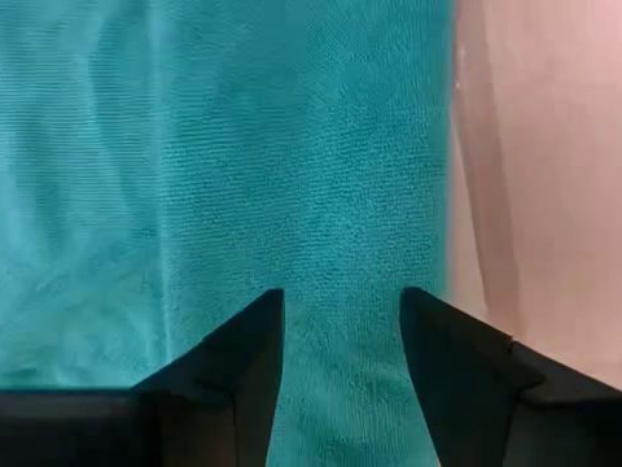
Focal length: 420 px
**Measure the surface at (227, 306) to the surface at (329, 22), straight line. A rough figure will do.**
9 centimeters.

**Depth estimate for the surface at (74, 127), please. A rough figure will do.**
15 centimeters.

**does the camera sit more than 20 centimeters from the surface at (227, 306)**
No.

**Camera-wise, the surface at (68, 160) or the surface at (329, 22), which is closer?**
The surface at (329, 22).

**I'd like the distance from the camera to the surface at (614, 153). A rough figure will do.**
11 centimeters.

**How far into the scene is the surface at (224, 99), counting from the camera? A rough figure will do.**
13 centimeters.

**Estimate the camera's range to the surface at (302, 74). A rough figure will do.**
12 centimeters.

**Work out how far the surface at (224, 99) is from the surface at (74, 127). A rough figure will do.**
6 centimeters.

